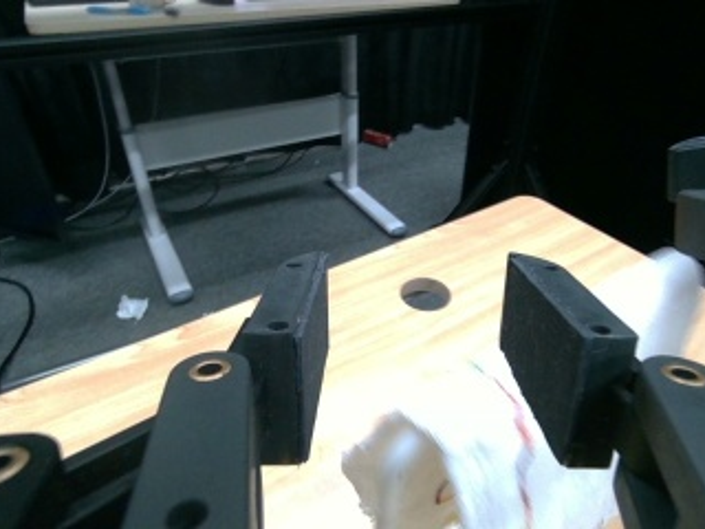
(1) How far away from the viewer does pixel (404, 252) sit? In m, please.
Solution: about 0.53 m
(2) What depth does the camera see pixel (20, 349) at? In m, please.
Solution: about 1.27 m
(3) Depth estimate for pixel (410, 347), please. In m, please.
Solution: about 0.42 m
(4) what depth is pixel (144, 201) at
In m, please.
Solution: about 1.55 m
(5) Give me the range from the camera to pixel (201, 69). In m, please.
Solution: about 1.77 m
